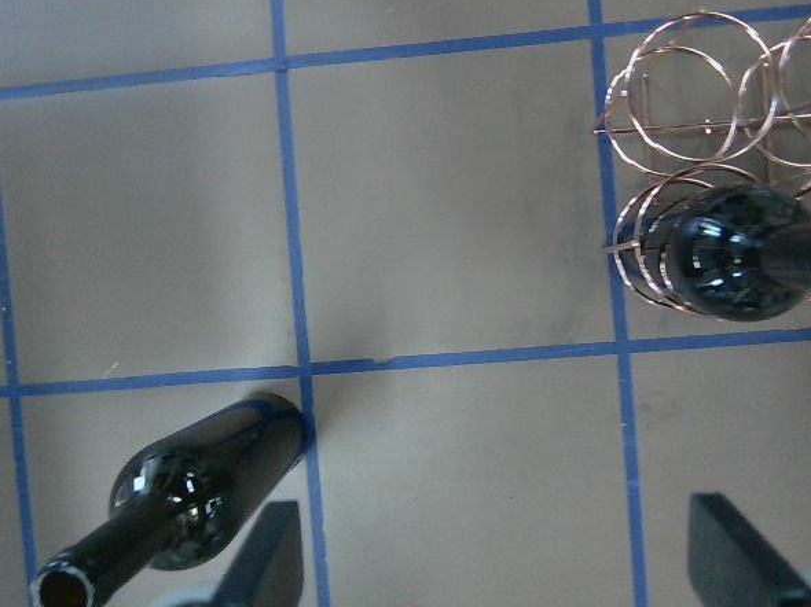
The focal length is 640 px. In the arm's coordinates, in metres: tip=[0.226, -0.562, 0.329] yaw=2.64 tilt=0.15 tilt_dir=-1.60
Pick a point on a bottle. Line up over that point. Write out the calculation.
Bottle: pixel (187, 490)
Where the gripper would land: (490, 370)
Gap right in the picture: about -0.160 m
Gap up in the picture: about -0.045 m
Picture right, in the arm's axes = (cos(yaw), sin(yaw)) = (cos(2.64), sin(2.64)) = (-0.877, 0.481)
Picture up, in the arm's axes = (-sin(yaw), cos(yaw)) = (-0.481, -0.877)
Move = gap right * picture right + gap up * picture up = -0.160 * (-0.877, 0.481) + (-0.045) * (-0.481, -0.877) = (0.162, -0.037) m
Target = tip + move = (0.226, -0.562) + (0.162, -0.037) = (0.388, -0.599) m
Distance to move = sqrt(0.162^2 + (-0.037)^2) = 0.166 m
Already lined up (within 0.02 m)? 0.166 >= 0.02, so no
